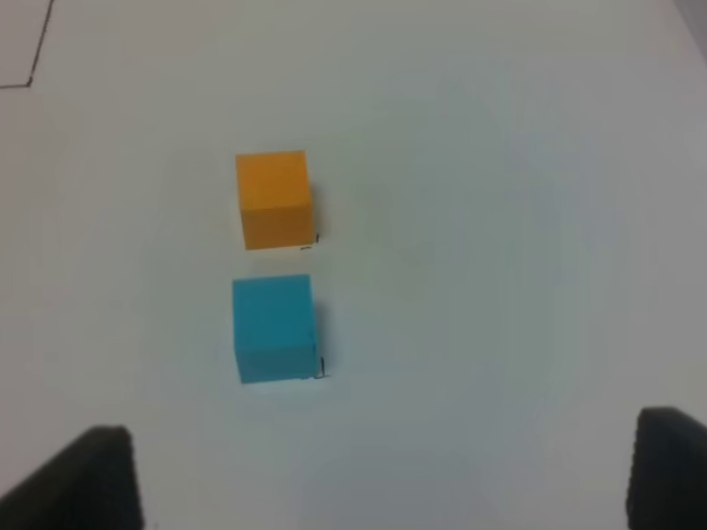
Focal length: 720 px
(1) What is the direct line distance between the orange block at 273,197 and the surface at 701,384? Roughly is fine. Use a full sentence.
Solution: The actual distance between the orange block at 273,197 and the surface at 701,384 is close to 25 centimeters.
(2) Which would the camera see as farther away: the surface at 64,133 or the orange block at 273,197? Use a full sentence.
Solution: Checking the surface at 64,133 against the orange block at 273,197, the farther from the camera turns out to be the surface at 64,133.
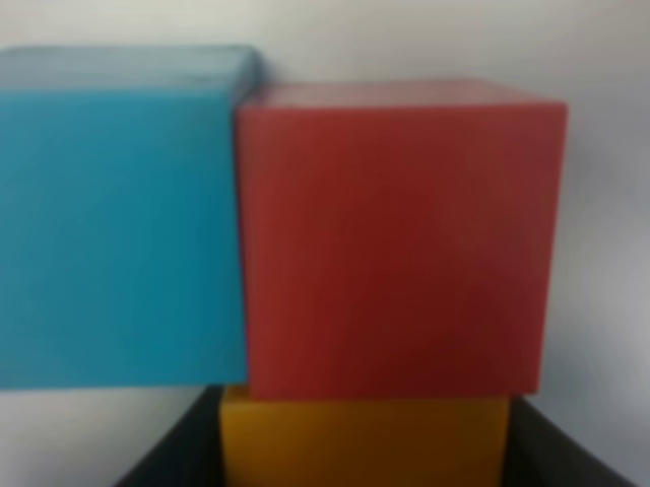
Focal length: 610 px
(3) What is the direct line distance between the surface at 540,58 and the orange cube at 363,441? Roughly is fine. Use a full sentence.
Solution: The actual distance between the surface at 540,58 and the orange cube at 363,441 is close to 8 centimeters.
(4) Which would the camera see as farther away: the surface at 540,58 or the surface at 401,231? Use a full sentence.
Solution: Checking the surface at 540,58 against the surface at 401,231, the farther from the camera turns out to be the surface at 540,58.
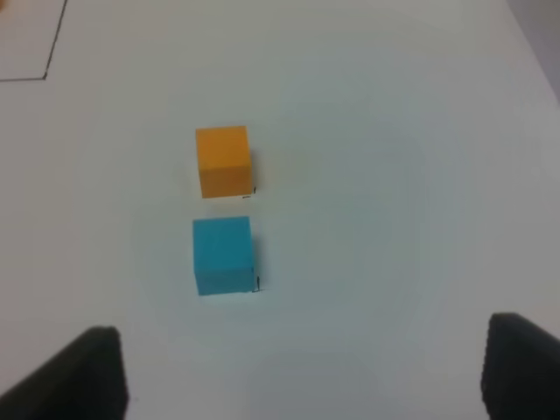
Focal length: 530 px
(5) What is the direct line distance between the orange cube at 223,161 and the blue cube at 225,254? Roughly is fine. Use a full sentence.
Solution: The actual distance between the orange cube at 223,161 and the blue cube at 225,254 is close to 8 centimeters.
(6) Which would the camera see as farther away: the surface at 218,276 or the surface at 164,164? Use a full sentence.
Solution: Checking the surface at 218,276 against the surface at 164,164, the farther from the camera turns out to be the surface at 164,164.
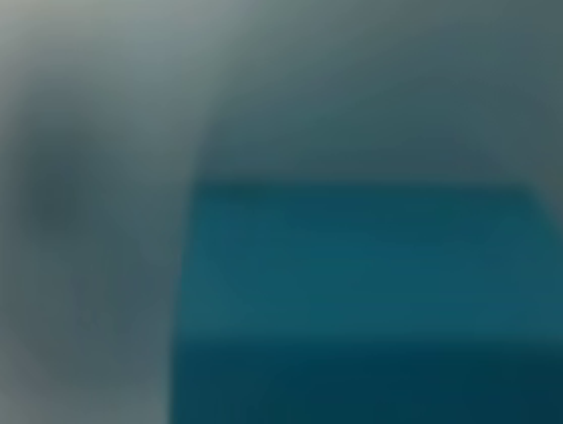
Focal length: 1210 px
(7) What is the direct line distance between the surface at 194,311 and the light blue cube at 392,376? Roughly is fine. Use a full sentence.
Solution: The actual distance between the surface at 194,311 and the light blue cube at 392,376 is close to 2 centimeters.
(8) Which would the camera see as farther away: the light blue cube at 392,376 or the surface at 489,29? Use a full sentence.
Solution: Checking the light blue cube at 392,376 against the surface at 489,29, the farther from the camera turns out to be the surface at 489,29.
